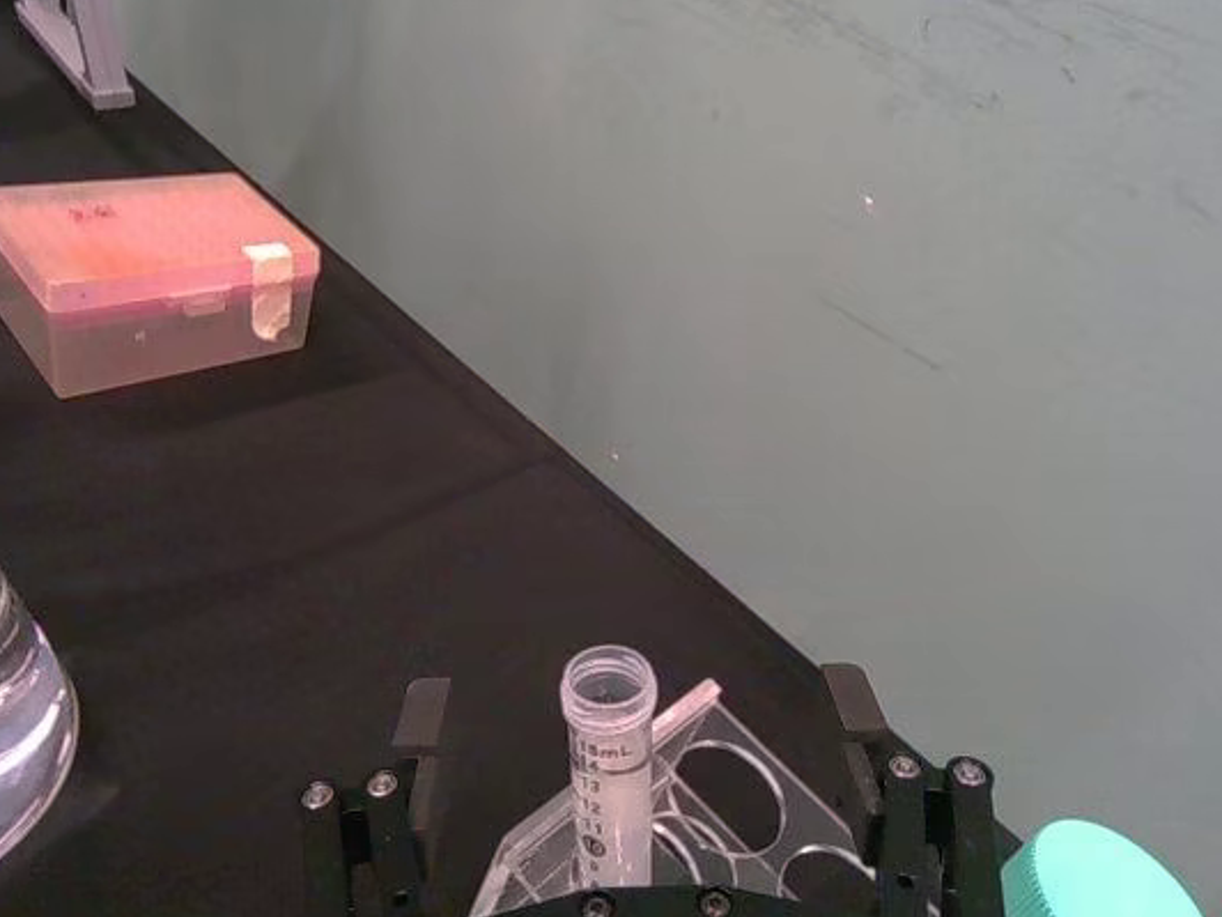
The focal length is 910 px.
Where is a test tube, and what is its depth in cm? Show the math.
Location: (607, 692)
Edges: (573, 766), (651, 766)
Apparent size = 651 − 573 = 78 px
Real size ≈ 1.5 cm
Depth = focal length × real size ÷ apparent size = 910 × 1.5 ÷ 78 = 17.5 cm
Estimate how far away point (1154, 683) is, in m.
0.615
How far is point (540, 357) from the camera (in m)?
0.957
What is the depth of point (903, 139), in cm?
64.1
